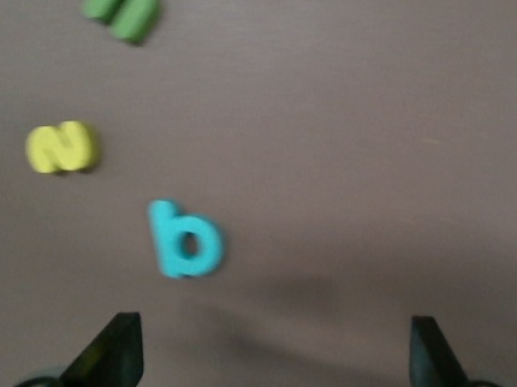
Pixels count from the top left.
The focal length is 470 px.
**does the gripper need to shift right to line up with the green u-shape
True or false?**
false

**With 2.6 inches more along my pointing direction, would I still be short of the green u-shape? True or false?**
false

